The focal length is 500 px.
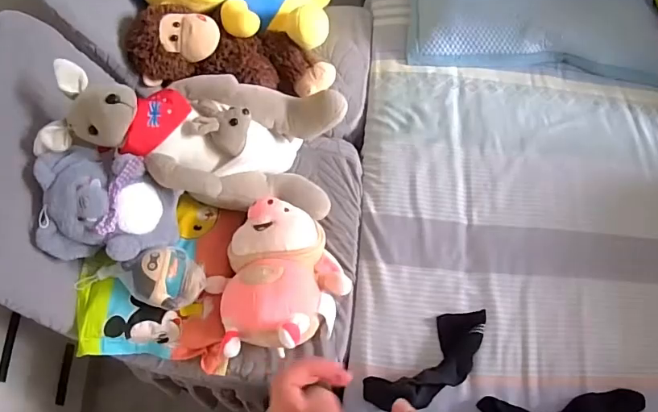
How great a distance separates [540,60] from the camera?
96.7cm

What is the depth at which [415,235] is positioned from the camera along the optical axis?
75.7 cm

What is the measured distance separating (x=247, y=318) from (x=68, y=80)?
0.39 meters

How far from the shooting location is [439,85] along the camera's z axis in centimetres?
92.8

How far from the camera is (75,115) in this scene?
1.864 feet

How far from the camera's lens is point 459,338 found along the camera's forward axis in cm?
65.1

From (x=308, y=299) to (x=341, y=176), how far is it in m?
0.26

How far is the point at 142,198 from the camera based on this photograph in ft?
2.03

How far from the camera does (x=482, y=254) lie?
0.73m

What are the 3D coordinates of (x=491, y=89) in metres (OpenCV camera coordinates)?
(0.314, -0.239, 0.928)

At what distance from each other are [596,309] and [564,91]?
0.47 meters

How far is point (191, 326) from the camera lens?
665mm

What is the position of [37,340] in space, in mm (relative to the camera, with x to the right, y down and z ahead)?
(-630, 258, 903)

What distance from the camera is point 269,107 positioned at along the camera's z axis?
0.72 m

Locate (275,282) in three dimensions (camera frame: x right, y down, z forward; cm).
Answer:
(-6.6, 9.5, 61.2)

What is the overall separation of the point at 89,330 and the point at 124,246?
0.410 ft
